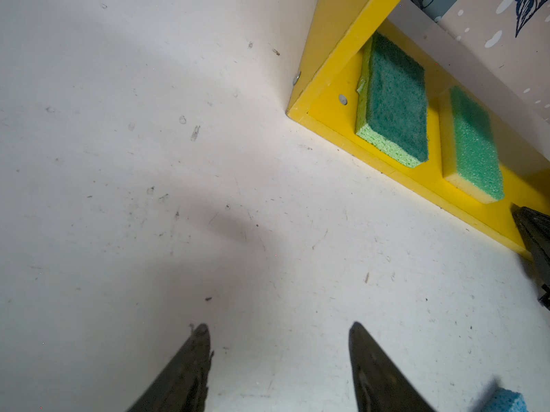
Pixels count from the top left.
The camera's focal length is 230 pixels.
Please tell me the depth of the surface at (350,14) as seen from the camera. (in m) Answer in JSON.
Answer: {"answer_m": 0.125}
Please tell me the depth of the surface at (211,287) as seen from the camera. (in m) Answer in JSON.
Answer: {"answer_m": 0.131}
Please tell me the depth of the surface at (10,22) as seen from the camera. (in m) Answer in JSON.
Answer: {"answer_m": 0.123}
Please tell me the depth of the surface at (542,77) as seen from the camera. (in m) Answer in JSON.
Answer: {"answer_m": 0.460}
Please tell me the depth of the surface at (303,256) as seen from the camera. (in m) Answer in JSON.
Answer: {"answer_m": 0.160}
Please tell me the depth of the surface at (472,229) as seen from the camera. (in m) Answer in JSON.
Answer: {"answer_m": 0.258}
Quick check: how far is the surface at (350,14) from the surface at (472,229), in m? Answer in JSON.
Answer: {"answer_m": 0.257}
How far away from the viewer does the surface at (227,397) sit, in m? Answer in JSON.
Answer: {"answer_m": 0.121}
